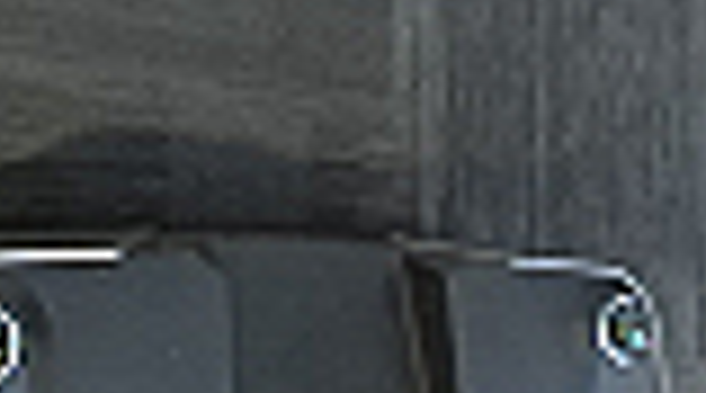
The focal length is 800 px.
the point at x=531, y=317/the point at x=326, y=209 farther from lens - The point at x=326, y=209.
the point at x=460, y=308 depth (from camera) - 66.7 centimetres.
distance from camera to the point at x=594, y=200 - 115.4 centimetres.
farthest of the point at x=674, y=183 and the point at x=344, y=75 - The point at x=674, y=183.
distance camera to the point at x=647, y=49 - 124.6 centimetres.
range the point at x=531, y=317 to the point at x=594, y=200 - 49.4 centimetres.
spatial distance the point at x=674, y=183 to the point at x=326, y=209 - 58.8 centimetres.
